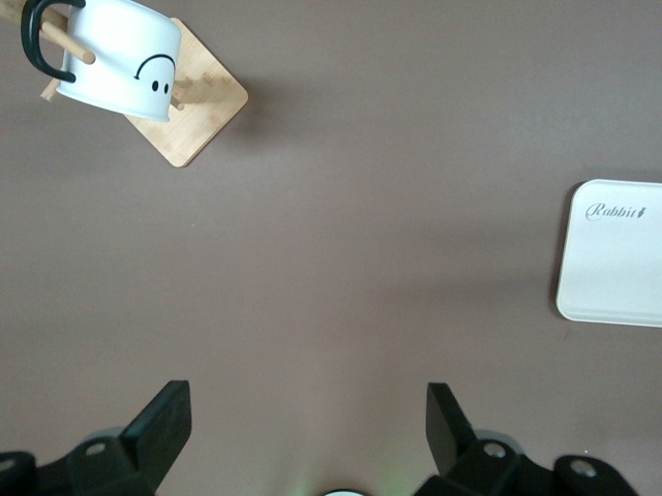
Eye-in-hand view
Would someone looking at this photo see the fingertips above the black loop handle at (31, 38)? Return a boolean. false
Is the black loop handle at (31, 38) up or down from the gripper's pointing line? up
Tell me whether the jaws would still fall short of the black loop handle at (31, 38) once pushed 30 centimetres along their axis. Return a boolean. false
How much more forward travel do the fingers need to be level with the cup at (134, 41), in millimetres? 167 millimetres
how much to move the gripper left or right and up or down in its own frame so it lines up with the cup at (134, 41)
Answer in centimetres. 14.7 centimetres to the left, then 21.4 centimetres up
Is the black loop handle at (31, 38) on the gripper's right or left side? left
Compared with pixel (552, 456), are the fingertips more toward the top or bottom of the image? top
